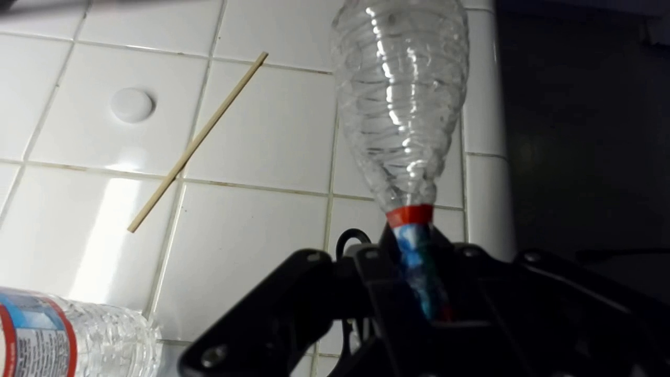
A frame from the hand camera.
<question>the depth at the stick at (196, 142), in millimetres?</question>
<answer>305 millimetres or so.</answer>
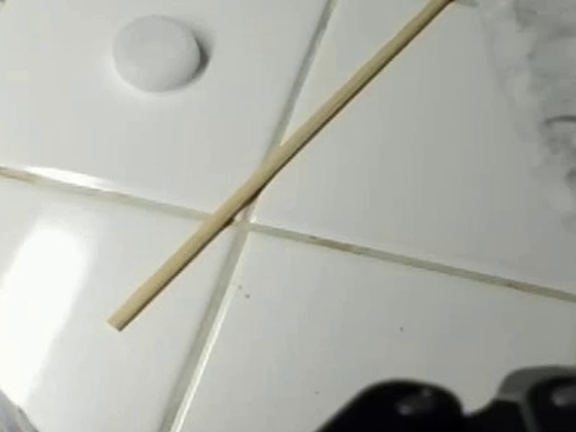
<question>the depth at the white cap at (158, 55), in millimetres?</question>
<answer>375 millimetres or so.</answer>
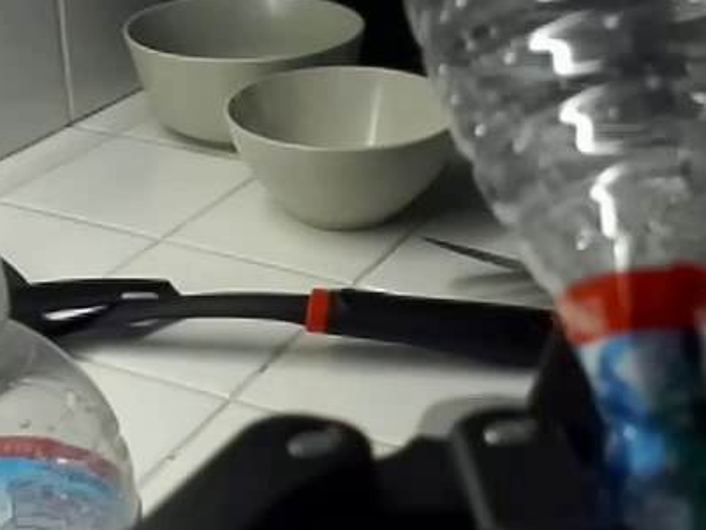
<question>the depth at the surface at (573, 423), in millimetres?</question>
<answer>135 millimetres or so.</answer>
